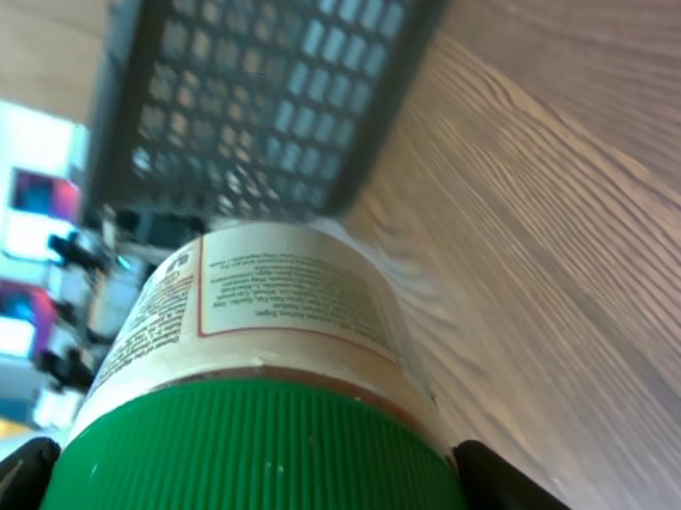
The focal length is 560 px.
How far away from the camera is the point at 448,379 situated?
434 mm

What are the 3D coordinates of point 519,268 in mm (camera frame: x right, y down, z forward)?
(120, 10, 399)

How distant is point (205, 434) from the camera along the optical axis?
0.215 feet

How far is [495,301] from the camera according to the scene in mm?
411

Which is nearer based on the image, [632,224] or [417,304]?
[632,224]

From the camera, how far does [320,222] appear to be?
675 mm

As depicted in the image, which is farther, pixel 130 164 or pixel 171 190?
pixel 171 190

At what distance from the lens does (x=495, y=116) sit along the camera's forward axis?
17.81 inches

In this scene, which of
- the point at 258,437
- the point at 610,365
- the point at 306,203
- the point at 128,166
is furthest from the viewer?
the point at 306,203

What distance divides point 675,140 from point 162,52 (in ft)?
1.155

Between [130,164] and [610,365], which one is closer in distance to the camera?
[610,365]

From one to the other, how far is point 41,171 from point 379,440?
12.172 ft

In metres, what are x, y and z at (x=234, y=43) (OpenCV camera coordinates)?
(-0.089, -0.176, 0.456)

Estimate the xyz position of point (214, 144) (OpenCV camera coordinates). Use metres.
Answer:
(-0.117, -0.102, 0.500)

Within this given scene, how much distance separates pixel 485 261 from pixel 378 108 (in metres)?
0.206

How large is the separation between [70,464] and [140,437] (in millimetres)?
13

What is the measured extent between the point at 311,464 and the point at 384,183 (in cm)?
51.6

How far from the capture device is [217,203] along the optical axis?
21.34 inches

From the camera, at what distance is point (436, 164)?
0.503m

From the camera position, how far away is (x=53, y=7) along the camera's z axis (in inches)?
28.05

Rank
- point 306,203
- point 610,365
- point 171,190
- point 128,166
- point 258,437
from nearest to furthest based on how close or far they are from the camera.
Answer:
point 258,437
point 610,365
point 128,166
point 171,190
point 306,203

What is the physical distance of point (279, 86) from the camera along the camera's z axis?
19.46 inches

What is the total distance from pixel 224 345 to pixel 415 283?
422 millimetres
